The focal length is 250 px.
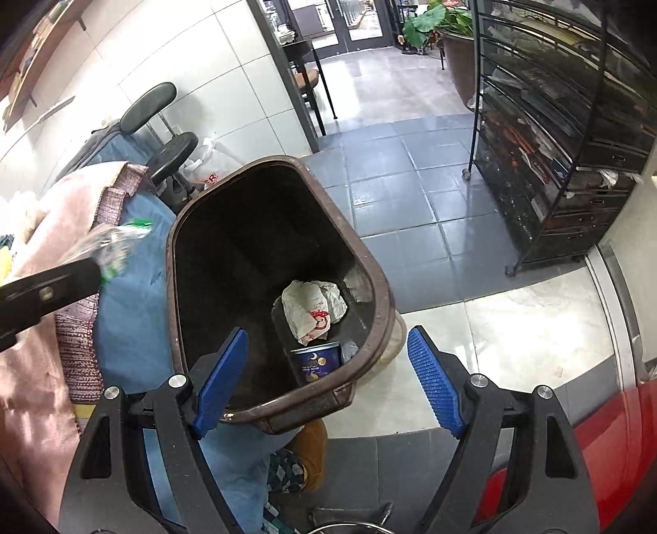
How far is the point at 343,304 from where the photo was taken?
50.7 centimetres

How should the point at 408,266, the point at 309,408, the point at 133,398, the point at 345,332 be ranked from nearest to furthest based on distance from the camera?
the point at 133,398, the point at 309,408, the point at 345,332, the point at 408,266

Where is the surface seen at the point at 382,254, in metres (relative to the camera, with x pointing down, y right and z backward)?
(-0.038, 0.174, -0.823)

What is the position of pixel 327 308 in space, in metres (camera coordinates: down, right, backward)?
(0.083, -0.003, -0.490)

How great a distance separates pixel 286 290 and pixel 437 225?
0.580 meters

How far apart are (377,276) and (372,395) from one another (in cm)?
54.5

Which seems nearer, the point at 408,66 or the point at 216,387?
the point at 216,387

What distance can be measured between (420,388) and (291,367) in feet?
1.178

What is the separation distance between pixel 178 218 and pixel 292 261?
24.7 cm

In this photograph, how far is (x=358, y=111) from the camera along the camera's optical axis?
1.647 m

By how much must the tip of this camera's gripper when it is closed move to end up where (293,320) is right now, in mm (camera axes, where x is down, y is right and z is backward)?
(74, -75, -375)

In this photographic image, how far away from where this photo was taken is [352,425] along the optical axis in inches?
23.04

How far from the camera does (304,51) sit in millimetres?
1031

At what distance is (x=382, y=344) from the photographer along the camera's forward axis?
17.2cm

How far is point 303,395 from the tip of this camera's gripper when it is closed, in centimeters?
7.0

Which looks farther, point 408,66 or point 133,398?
point 408,66

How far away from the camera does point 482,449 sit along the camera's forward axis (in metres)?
0.042

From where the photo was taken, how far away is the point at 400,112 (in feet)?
4.947

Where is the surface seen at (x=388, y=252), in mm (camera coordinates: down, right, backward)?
(-47, 195, -823)

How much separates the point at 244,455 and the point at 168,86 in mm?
1260

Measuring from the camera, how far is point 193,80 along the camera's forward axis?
76.8cm

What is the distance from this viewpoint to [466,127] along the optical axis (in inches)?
41.82

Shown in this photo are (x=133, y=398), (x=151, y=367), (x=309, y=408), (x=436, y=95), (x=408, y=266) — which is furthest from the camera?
(x=436, y=95)

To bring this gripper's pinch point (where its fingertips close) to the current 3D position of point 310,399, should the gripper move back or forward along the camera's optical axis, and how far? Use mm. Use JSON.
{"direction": "forward", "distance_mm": 35}

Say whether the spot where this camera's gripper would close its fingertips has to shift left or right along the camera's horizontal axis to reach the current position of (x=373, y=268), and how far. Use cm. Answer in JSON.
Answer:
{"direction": "right", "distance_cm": 3.4}

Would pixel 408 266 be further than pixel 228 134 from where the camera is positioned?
No

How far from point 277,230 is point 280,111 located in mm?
877
